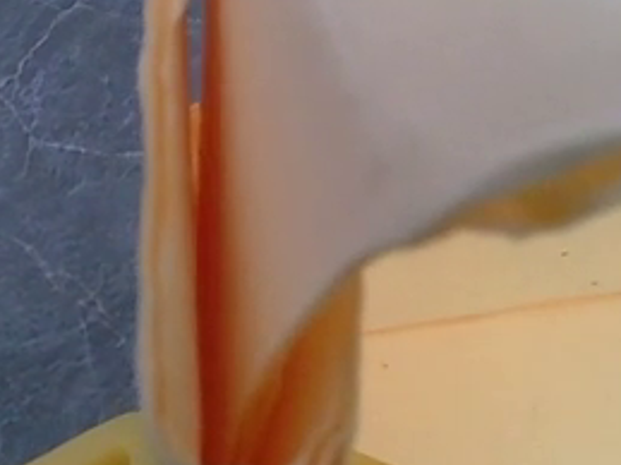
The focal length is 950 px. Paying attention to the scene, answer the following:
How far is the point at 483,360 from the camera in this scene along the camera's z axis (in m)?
0.15

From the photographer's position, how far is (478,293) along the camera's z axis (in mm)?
148

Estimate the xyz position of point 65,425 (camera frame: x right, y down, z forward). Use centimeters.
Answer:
(-3.4, 2.7, 13.3)

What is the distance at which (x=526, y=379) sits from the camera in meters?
0.15

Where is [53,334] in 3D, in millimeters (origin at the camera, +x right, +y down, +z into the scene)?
(-38, 15, 138)

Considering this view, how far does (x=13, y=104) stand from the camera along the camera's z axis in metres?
0.15

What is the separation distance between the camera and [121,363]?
138mm

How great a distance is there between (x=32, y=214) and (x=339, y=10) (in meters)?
0.09

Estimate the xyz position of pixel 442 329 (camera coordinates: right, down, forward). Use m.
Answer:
(0.019, 0.014, 0.148)

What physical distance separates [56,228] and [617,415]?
0.289ft

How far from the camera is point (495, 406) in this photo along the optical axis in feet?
0.47

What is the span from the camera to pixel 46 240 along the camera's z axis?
0.14m

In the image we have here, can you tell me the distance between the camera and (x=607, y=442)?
145 mm

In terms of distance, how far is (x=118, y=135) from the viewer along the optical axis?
15.5 cm
